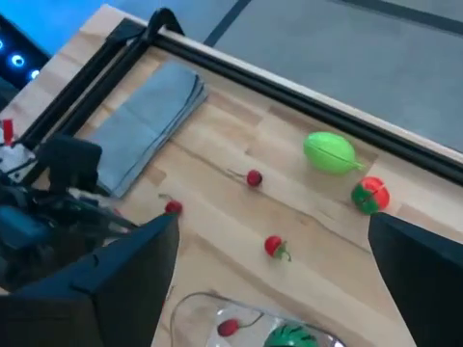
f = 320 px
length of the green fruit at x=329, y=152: 0.079 m
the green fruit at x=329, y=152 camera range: 0.394 m
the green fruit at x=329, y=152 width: 0.048 m
